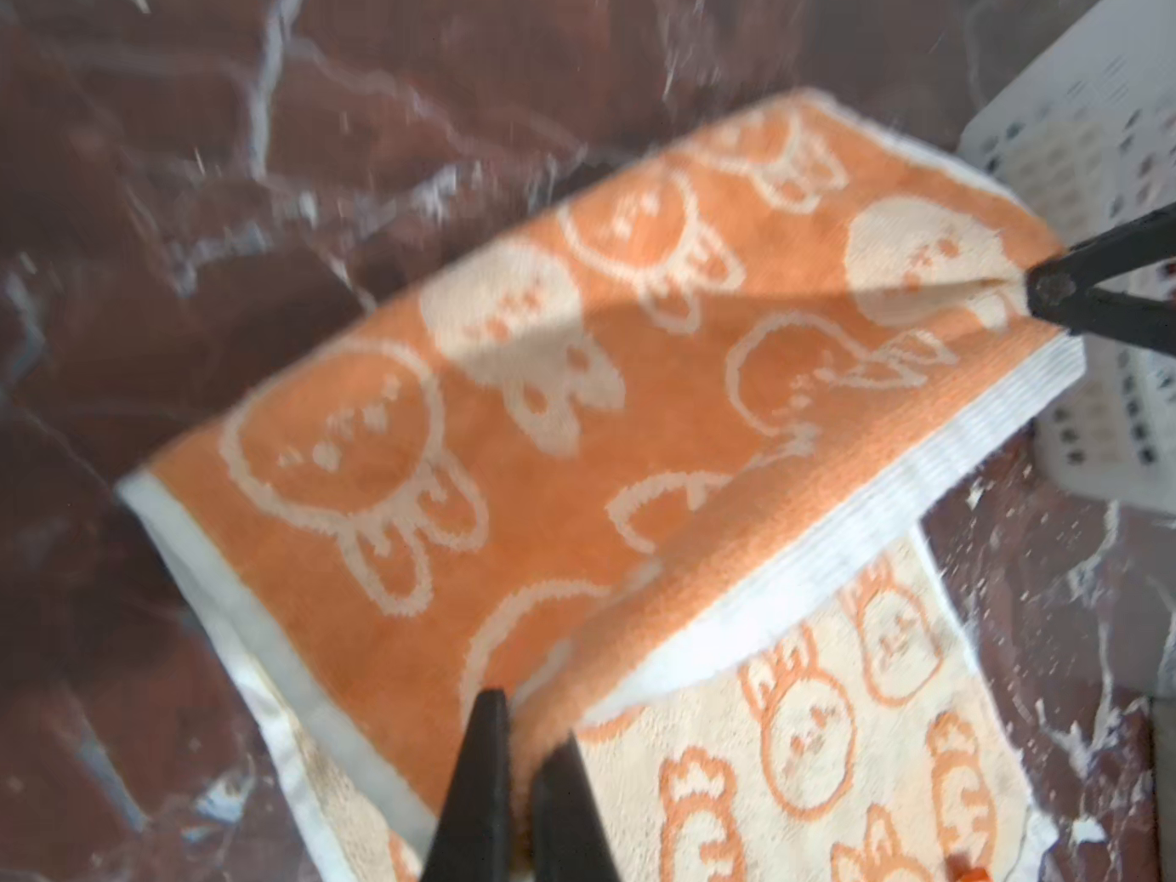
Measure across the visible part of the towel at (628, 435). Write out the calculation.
Physical size ≈ 12.2 cm
Opposite edges: (508, 233), (757, 650)
Size in pixels = √((757 − 508)² + (650 − 233)²) = 486 px
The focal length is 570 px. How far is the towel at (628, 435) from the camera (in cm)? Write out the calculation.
Distance from the camera = focal length × physical size ÷ size in pixels = 570 × 12.2 ÷ 486 = 14.3 cm
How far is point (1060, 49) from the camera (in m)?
0.27
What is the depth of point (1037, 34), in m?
0.39
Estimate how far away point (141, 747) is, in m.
0.13
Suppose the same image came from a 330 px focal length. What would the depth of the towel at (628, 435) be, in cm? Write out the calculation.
Distance from the camera = focal length × physical size ÷ size in pixels = 330 × 12.2 ÷ 486 = 8.3 cm
